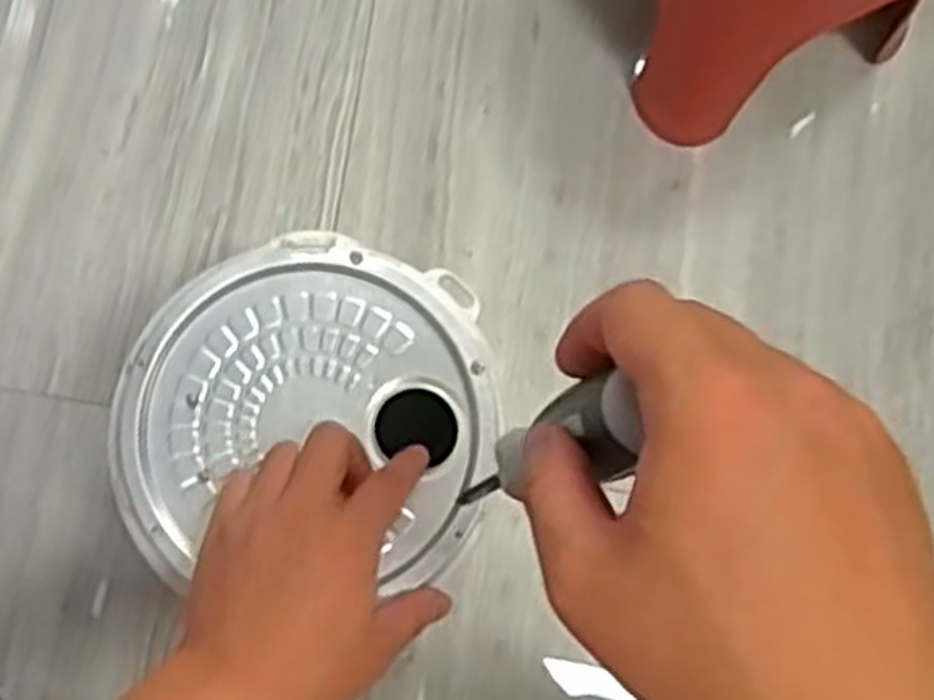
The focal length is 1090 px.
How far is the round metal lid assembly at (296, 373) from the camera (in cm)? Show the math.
Edge pixels: (109, 416), (501, 416)
True span ≈ 20.1 cm
Apparent span = 501 − 109 = 392 px
Depth = focal length × true span ÷ apparent span = 1090 × 20.1 ÷ 392 = 55.9 cm
